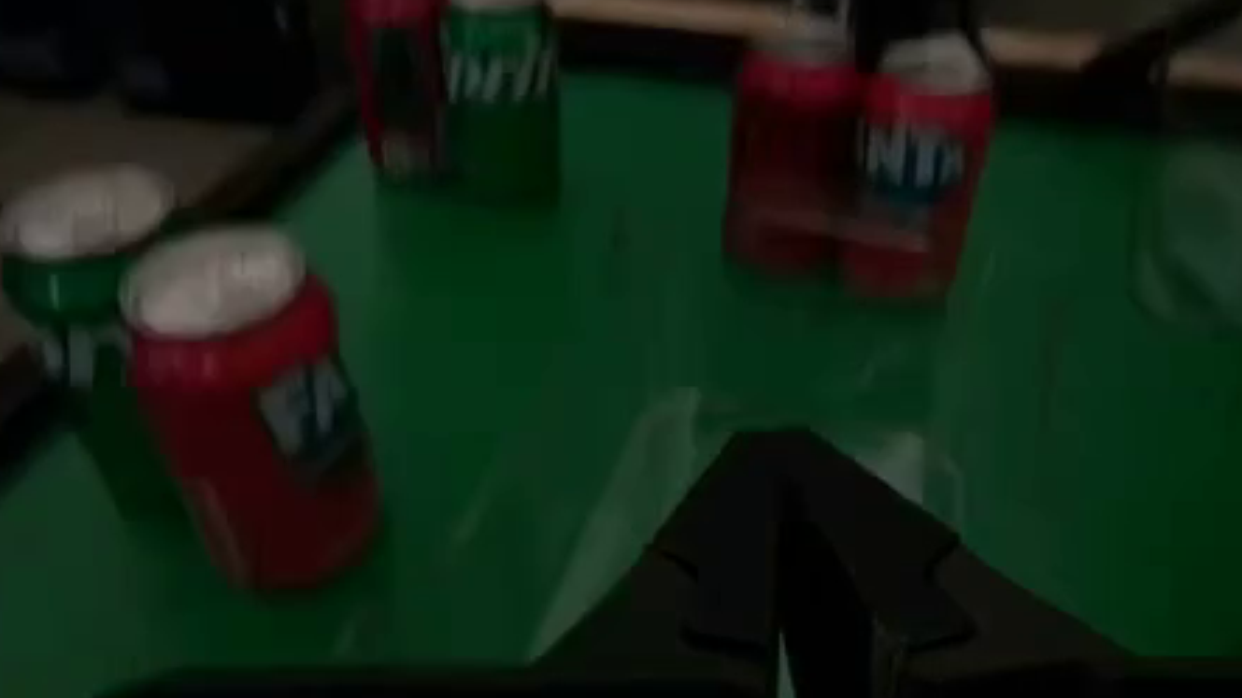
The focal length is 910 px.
Reading the scene left to right like a line of text, which comes first, the green soda can located at column 497, row 29 or the red soda can located at column 929, row 102? the green soda can
If the green soda can located at column 497, row 29 and the red soda can located at column 929, row 102 swapped places, on which side of the red soda can located at column 929, row 102 would the green soda can located at column 497, row 29 then be in the image, left or right? right
